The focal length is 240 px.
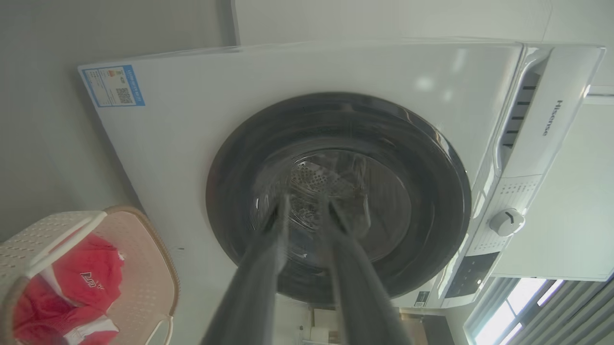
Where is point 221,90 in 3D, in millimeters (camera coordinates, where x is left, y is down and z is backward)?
(137, -153, -381)

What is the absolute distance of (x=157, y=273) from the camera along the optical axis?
0.498 m

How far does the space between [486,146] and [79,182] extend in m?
0.739

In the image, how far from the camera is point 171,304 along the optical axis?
1.635 ft

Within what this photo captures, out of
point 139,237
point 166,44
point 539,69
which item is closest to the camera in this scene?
point 539,69

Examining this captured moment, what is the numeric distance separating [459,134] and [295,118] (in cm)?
26.2

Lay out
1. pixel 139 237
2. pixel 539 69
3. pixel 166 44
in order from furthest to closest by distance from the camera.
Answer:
pixel 166 44
pixel 139 237
pixel 539 69

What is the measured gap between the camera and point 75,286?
35.8cm

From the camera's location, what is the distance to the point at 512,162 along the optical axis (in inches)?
15.37

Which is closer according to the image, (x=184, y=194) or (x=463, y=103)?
(x=463, y=103)

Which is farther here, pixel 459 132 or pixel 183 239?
pixel 183 239

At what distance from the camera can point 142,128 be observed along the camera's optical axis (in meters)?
0.441

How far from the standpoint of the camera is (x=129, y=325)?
462mm

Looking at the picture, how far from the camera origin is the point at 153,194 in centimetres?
52.5

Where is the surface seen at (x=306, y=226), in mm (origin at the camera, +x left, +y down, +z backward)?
(0, 97, -531)

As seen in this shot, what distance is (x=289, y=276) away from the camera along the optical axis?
0.507m

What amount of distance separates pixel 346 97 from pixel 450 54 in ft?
0.501

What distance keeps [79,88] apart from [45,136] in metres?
0.116

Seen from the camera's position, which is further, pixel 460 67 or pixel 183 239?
pixel 183 239

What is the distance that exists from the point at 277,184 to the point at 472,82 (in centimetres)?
35.8

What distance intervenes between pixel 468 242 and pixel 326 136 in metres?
0.385

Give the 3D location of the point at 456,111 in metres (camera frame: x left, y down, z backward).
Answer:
(-0.228, -0.111, -0.352)

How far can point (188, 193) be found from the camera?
0.504m
